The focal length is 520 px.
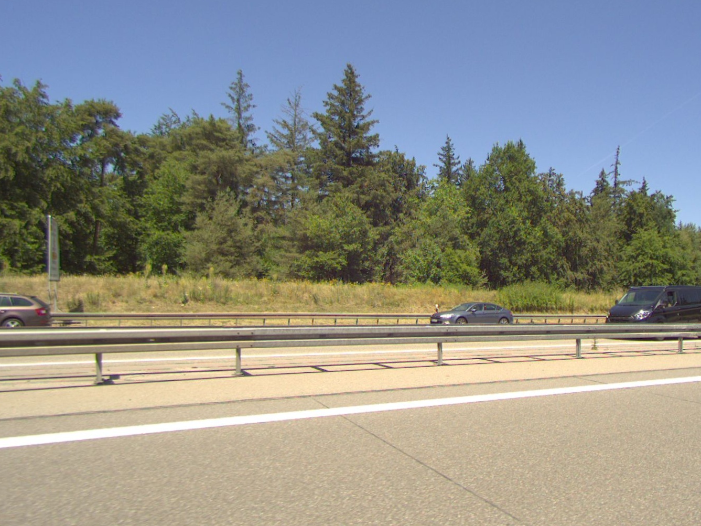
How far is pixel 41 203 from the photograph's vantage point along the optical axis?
119ft

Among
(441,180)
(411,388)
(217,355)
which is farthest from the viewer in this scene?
(441,180)

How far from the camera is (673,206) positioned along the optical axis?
75173 millimetres

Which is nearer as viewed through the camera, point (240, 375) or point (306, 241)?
point (240, 375)

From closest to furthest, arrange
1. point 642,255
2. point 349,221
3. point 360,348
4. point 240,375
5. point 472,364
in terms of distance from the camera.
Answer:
point 240,375
point 472,364
point 360,348
point 349,221
point 642,255

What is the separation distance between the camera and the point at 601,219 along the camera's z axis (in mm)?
70167

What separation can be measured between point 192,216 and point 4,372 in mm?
39487

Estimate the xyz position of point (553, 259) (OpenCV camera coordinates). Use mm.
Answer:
(22842, -367, 56685)

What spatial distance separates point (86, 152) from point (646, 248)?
206 feet

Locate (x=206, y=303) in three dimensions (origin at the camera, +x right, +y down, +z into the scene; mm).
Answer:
(-7747, 2139, 28593)

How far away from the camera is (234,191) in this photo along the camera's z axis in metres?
49.7

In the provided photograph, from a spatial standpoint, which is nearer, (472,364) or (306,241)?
(472,364)

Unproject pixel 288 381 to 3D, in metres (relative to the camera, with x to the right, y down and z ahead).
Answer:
(-0.91, 1.67, 7.58)

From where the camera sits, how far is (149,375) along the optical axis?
7.99 meters

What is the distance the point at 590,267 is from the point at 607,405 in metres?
58.2

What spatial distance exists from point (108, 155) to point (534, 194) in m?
43.1

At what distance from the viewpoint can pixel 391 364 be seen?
9396 mm

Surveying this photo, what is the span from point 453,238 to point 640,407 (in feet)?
156

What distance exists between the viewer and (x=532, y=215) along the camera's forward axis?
2249 inches

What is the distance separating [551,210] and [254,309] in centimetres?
4186

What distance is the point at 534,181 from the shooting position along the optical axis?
2186 inches

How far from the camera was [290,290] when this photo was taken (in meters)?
31.5

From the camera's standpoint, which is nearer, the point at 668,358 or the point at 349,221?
the point at 668,358
